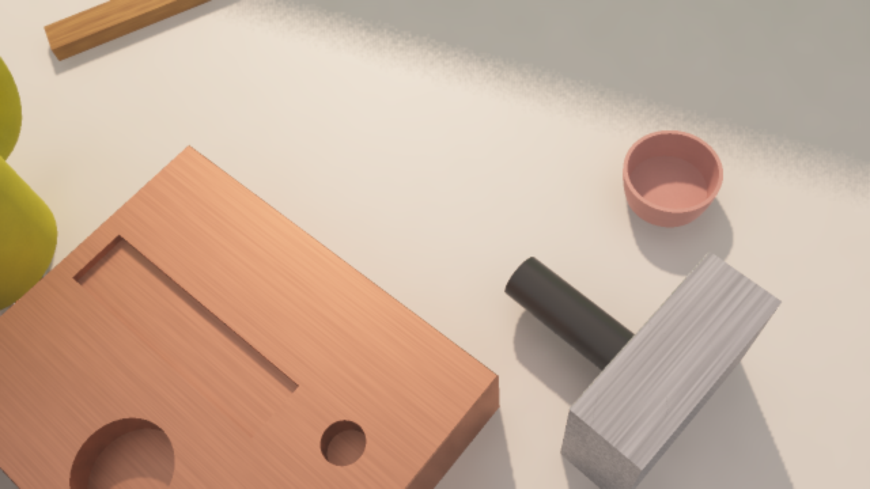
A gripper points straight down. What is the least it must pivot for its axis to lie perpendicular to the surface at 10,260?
90°.
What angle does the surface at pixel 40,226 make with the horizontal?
90°.
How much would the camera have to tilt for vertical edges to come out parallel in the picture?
62°.
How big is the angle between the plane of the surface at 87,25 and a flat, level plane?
0°.
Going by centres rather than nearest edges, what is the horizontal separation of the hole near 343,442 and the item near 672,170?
18 cm.
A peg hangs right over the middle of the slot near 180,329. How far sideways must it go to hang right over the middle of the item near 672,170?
21 cm.
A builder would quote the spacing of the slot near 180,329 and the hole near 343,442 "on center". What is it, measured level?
8 cm.
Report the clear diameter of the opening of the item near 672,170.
4 cm.
